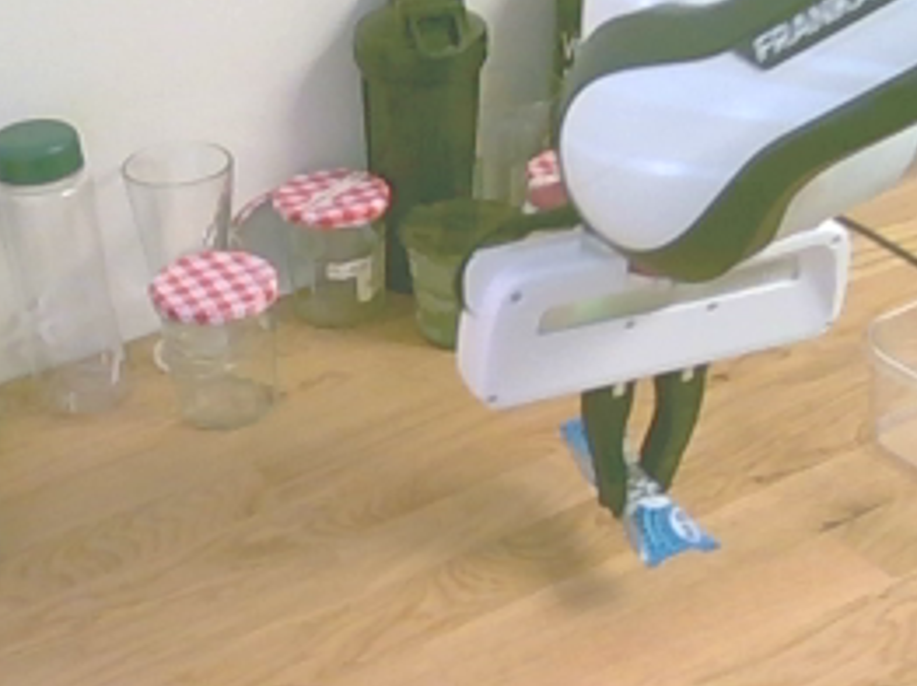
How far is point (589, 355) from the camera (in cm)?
67.2
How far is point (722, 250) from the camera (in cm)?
47.9
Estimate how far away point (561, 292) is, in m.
0.645
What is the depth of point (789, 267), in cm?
67.8
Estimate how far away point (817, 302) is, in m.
0.693
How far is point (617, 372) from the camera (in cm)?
68.3
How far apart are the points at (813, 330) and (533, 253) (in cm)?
16.6
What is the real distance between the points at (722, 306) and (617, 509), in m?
0.130
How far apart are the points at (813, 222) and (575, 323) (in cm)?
17.1
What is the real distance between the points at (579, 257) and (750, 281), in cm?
9.7
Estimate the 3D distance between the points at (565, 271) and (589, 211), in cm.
13.6
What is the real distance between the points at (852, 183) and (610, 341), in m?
0.186
